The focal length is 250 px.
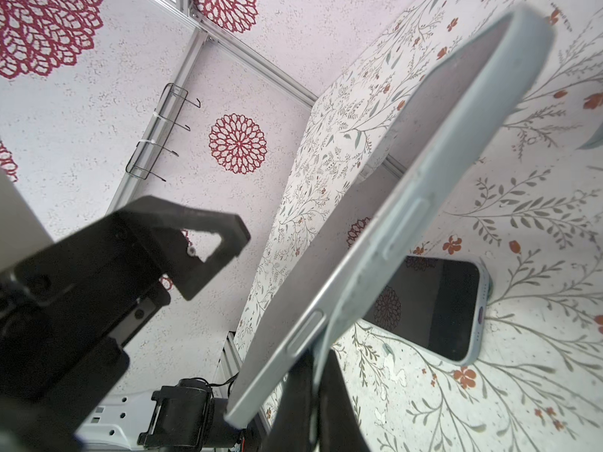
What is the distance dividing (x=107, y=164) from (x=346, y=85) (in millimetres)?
607

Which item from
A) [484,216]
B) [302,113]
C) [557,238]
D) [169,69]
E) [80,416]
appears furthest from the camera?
[302,113]

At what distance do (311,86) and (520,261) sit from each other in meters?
0.787

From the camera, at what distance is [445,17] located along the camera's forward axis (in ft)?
1.112

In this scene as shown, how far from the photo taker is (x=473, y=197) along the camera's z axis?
8.52 inches

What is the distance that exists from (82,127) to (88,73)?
12.4 cm

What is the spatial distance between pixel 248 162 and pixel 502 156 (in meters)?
0.682

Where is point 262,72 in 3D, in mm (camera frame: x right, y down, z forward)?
(-119, -450, 792)

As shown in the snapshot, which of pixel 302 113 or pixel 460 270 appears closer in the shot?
pixel 460 270

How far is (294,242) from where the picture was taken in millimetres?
552

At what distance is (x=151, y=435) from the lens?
35.8cm

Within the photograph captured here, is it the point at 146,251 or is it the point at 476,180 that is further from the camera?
the point at 476,180

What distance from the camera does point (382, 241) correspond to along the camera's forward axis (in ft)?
0.234

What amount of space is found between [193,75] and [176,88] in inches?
2.95

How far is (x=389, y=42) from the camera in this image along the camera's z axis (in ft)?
1.540

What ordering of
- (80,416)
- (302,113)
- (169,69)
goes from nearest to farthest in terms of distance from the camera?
(80,416)
(169,69)
(302,113)

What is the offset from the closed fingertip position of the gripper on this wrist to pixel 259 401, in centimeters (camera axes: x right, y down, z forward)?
(-2.2, 1.2, 0.1)

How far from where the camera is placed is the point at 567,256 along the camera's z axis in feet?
0.485

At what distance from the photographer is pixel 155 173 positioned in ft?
2.236

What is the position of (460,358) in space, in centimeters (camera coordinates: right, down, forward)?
(11.4, 8.8, 17.5)

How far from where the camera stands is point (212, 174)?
743 mm

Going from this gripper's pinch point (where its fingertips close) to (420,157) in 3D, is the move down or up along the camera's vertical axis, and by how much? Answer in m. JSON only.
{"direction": "up", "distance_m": 0.066}

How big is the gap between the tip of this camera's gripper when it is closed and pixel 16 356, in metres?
0.114

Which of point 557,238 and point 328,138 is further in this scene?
point 328,138

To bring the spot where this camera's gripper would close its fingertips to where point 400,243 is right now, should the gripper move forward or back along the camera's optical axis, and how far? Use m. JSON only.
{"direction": "back", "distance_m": 0.024}

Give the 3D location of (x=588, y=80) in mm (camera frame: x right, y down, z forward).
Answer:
(204, -97, 167)

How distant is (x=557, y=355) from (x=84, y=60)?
3.048 ft
